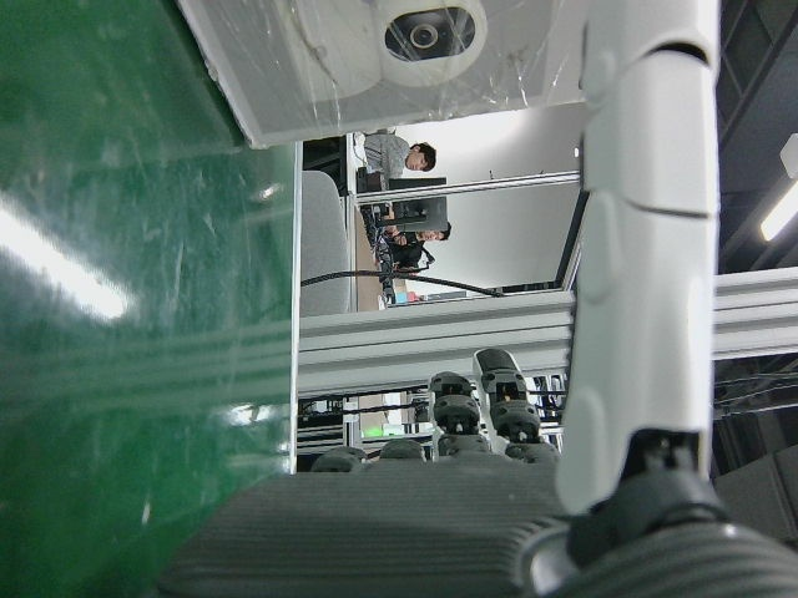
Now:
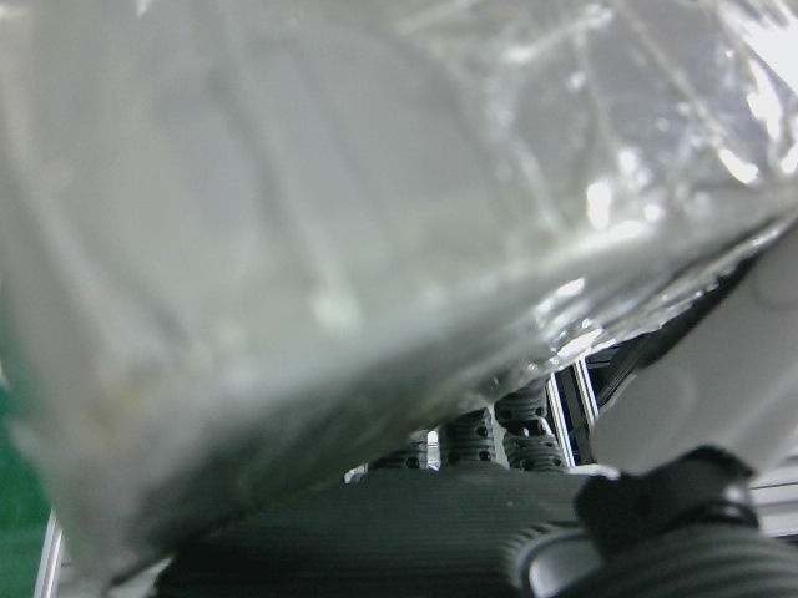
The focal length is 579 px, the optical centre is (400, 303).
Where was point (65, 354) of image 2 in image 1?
out of view
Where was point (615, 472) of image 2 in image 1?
on the gripper
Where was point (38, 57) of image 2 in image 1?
out of view
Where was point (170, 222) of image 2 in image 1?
out of view
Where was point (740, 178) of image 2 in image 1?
out of view
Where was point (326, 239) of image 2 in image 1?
out of view
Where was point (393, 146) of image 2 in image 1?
out of view
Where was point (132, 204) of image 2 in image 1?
out of view
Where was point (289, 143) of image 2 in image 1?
out of view
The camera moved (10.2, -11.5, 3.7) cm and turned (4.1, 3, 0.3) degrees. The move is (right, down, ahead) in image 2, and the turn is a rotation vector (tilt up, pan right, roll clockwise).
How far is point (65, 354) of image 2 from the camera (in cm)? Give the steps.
Same point in image 1: out of view, so can't triangulate
Estimated depth ~ 9.6 cm
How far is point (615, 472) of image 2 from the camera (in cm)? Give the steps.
Same point in image 1: it moves with the camera, so can't triangulate
Estimated depth ~ 7.9 cm
